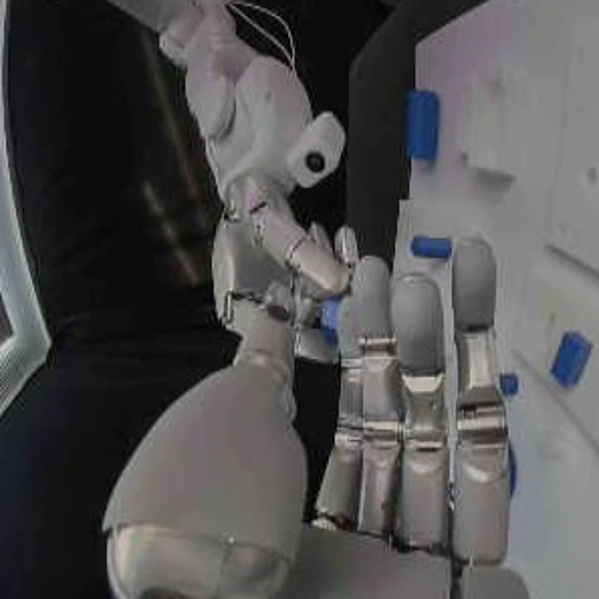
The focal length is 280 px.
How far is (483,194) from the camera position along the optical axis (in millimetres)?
204

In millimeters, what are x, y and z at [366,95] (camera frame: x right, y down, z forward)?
(133, -345, 513)

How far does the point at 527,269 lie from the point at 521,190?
0.156 feet

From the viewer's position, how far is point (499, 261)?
19.0 centimetres

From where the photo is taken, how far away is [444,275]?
0.252m

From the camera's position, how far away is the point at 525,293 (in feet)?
0.515

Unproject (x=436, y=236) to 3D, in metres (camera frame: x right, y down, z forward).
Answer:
(0.143, -0.058, 0.267)

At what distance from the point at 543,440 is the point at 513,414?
0.114ft

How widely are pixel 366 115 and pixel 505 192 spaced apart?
419mm

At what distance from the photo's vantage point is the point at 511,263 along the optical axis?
0.569 ft

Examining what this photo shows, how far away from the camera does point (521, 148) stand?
0.154 m

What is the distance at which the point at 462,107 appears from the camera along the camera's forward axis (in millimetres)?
214

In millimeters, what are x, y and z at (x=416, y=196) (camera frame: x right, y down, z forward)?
(146, -110, 325)

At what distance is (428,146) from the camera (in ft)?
0.872

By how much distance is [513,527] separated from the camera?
14.1 centimetres
